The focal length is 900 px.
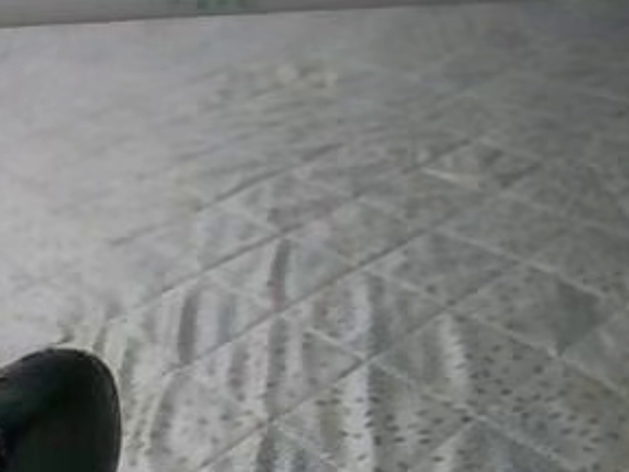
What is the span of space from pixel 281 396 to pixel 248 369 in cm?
3.9

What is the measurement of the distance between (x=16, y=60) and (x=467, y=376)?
0.867 meters

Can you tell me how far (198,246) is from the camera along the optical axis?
0.798m

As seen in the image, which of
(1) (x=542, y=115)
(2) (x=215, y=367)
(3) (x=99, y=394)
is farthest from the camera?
(1) (x=542, y=115)

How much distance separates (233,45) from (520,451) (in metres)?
0.831

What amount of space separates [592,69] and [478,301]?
20.10 inches

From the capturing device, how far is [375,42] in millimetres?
1215

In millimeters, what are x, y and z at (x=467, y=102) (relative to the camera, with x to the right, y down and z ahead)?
(175, -150, 1035)

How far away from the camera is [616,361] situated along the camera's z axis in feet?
2.066

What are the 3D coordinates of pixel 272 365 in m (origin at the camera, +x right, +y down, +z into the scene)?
(-0.030, 0.095, 0.646)

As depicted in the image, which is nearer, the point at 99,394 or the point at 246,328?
the point at 99,394

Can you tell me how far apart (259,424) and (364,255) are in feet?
0.727

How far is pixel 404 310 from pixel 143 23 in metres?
0.803

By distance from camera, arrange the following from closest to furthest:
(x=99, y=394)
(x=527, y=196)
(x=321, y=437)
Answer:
(x=99, y=394)
(x=321, y=437)
(x=527, y=196)

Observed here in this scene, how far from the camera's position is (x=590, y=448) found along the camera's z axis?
0.554 m

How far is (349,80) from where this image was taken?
3.658ft

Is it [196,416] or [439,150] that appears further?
[439,150]

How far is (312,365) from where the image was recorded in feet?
2.108

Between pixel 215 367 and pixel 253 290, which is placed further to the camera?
pixel 253 290

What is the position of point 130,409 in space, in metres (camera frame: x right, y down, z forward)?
(-0.128, 0.121, 0.614)

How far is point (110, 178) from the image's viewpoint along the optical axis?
36.39 inches

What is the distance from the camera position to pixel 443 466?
54.7 cm

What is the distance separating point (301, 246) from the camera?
2.584 ft
